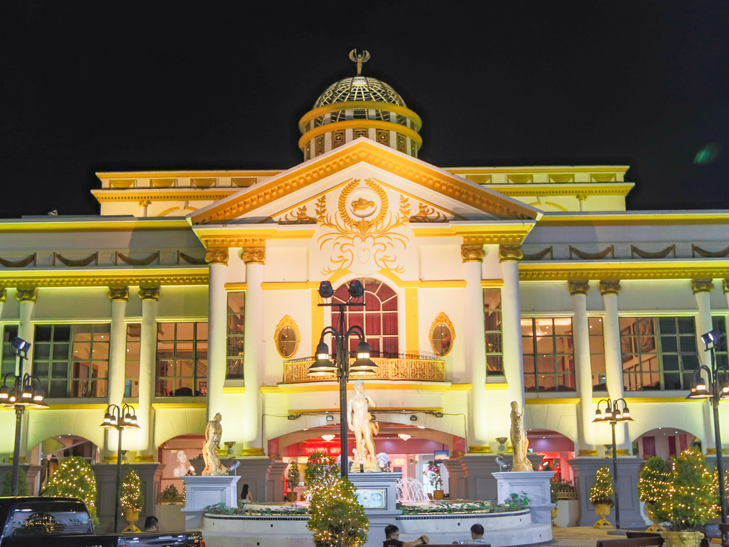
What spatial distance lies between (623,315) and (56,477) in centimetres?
2340

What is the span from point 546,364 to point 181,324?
591 inches

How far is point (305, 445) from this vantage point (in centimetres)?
3239

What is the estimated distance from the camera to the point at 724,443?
3199 centimetres

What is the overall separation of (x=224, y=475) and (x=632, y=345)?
18.9 meters

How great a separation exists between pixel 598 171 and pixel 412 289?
56.5 feet

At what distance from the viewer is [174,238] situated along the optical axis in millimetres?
34359

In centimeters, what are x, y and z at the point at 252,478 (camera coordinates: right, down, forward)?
(-385, 705, 2803)

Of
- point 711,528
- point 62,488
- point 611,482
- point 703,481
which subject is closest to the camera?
point 703,481

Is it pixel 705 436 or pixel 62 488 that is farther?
pixel 705 436

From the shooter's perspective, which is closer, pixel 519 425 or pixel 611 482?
pixel 519 425

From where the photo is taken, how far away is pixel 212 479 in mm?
22067

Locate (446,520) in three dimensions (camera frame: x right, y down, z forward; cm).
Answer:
(196, 590, 1953)

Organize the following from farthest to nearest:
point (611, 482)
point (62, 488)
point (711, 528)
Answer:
point (611, 482) → point (711, 528) → point (62, 488)

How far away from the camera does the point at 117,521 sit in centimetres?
2963

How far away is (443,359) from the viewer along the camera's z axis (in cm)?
2970

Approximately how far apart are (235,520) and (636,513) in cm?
1703

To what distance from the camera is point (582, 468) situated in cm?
3122

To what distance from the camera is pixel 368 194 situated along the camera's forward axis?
31.2 m

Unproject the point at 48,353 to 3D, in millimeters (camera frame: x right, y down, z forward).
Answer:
(-12881, 3264, 33422)

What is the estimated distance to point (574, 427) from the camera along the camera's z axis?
32426 mm

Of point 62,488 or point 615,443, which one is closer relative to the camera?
point 62,488

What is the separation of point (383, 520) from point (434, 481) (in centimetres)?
1160
